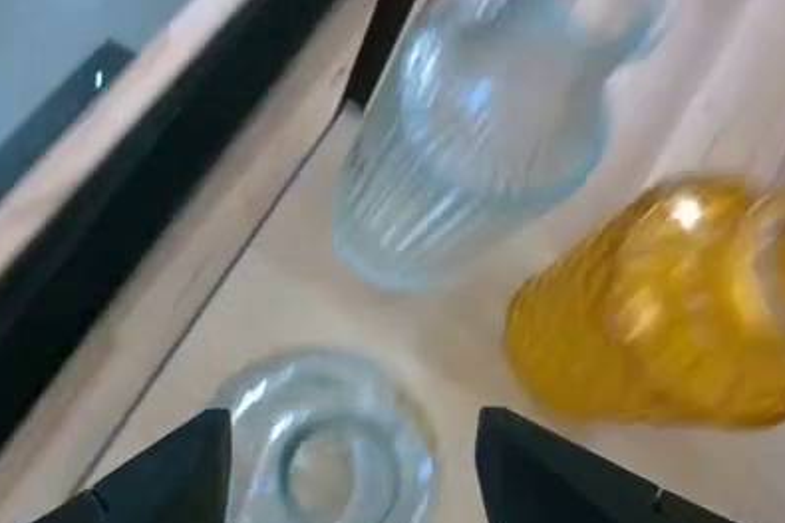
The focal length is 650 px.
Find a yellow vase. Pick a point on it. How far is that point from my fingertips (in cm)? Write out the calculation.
Where the fingertips would meet: at (363, 440), depth ≈ 11.0 cm
Yellow vase: at (694, 321), depth ≈ 15.9 cm
Ahead = object depth - fingertip depth = 15.9 - 11.0 = 4.9 cm
Right of the fingertips ≈ 8.7 cm
Down from the fingertips ≈ -2.1 cm
Straight-line distance = sqrt(ahead^2 + right^2 + down^2) = sqrt(4.9^2 + 8.7^2 + (-2.1)^2) = 10.2 cm
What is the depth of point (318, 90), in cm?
30.0
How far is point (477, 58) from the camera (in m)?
0.148
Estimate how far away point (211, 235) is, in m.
0.277
